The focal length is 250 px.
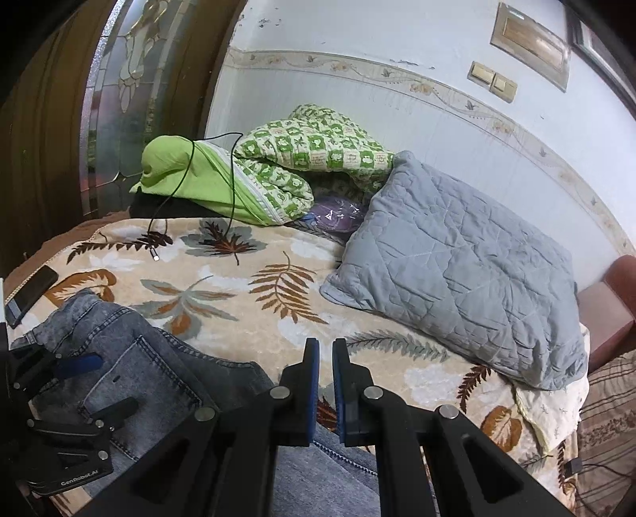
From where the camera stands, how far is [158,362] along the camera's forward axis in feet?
0.647

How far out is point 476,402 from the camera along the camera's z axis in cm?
33.6

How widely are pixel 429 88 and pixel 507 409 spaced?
914mm

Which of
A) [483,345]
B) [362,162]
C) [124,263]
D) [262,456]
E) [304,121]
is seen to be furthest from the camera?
[304,121]

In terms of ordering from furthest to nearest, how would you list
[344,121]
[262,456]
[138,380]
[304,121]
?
[344,121]
[304,121]
[138,380]
[262,456]

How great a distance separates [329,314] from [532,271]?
0.451m

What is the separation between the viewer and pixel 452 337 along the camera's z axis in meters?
0.399

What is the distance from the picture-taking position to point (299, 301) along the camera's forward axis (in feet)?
1.362

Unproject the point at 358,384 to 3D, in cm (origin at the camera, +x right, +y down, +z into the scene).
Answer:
(1.4, 3.9, 8.6)

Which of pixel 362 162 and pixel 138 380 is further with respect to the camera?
pixel 362 162

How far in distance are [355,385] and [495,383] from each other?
48.9 centimetres

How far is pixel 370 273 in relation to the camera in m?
0.422

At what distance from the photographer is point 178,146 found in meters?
0.399

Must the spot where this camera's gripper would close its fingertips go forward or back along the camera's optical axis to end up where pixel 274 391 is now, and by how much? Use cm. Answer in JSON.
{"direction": "back", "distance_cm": 5.2}

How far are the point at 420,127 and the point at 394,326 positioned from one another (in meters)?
0.646

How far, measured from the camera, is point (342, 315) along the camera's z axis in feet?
1.388

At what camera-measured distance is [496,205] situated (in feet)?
1.455

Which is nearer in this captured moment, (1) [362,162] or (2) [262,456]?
(2) [262,456]

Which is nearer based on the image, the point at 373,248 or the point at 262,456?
the point at 262,456

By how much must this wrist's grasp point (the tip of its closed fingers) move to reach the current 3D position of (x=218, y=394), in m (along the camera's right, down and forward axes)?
(-0.105, 0.078, 0.082)

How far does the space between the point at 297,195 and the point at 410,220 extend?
25.9 cm

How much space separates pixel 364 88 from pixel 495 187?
1.822ft

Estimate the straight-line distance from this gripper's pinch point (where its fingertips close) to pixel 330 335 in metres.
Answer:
0.254

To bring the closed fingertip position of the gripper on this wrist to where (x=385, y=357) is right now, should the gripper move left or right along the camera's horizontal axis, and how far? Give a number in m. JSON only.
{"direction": "right", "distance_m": 0.101}

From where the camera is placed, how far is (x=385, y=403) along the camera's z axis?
0.073 m

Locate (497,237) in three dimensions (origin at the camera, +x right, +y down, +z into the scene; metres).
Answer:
(0.376, -0.093, 0.420)

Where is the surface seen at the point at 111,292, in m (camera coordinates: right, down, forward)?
(-0.320, 0.017, 0.269)
